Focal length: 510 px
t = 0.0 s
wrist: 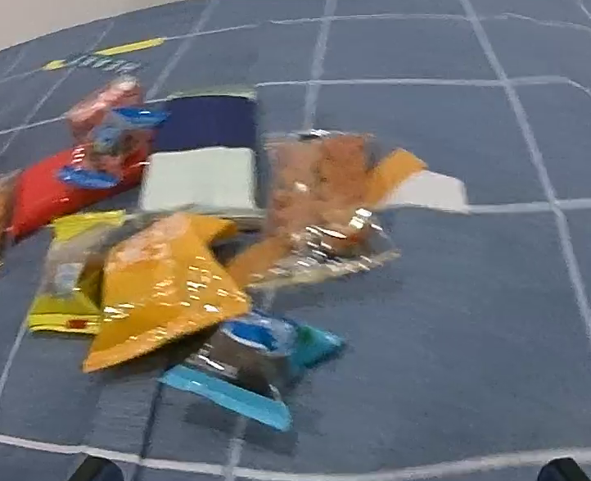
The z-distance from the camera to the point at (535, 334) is 168 mm.
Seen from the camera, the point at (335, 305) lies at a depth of 192 mm.
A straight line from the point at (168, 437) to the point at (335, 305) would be 80 mm long.
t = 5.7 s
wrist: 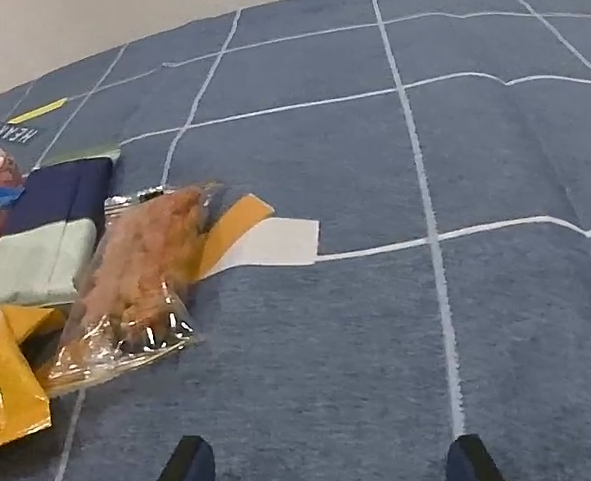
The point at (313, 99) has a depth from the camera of 276 mm.
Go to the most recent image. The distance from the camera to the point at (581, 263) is 149 mm.
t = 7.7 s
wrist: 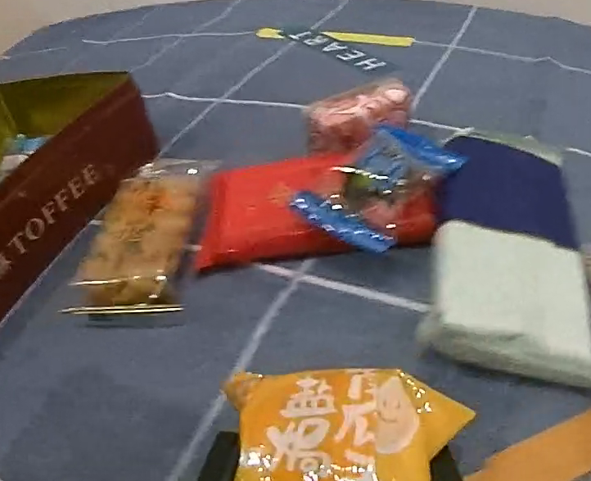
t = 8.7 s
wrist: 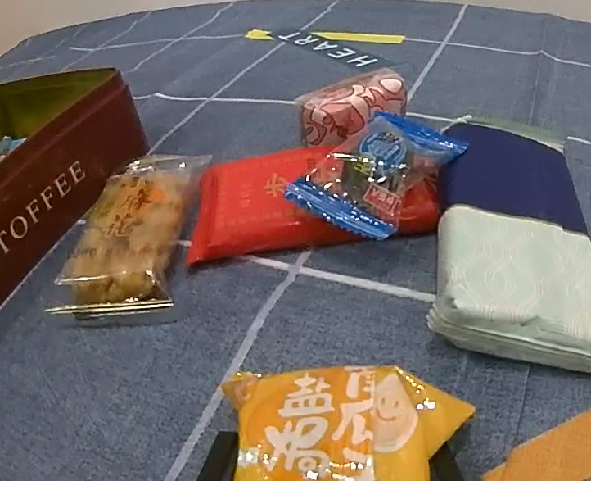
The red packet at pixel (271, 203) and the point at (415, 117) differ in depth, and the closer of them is the red packet at pixel (271, 203).
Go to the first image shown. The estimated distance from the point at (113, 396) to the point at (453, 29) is 356 mm.
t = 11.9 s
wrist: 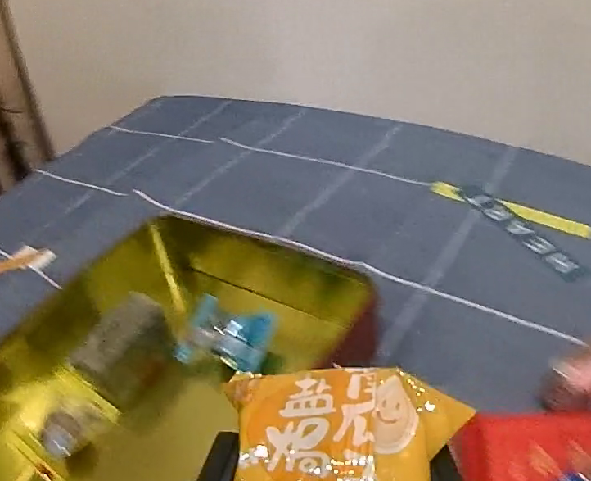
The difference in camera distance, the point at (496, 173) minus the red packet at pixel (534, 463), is 238 mm.
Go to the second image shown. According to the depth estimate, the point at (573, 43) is 284 mm from the camera.
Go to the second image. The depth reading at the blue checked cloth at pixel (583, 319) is 133 mm.
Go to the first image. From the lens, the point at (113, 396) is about 178 mm away.
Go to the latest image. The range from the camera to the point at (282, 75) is 604 mm.
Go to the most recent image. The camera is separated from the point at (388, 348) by 282 mm.
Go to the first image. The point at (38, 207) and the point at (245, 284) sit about 142 mm from each other.
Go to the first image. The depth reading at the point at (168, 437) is 163 mm.
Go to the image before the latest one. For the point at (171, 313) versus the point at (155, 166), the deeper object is the point at (155, 166).
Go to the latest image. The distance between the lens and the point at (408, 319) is 299 mm.
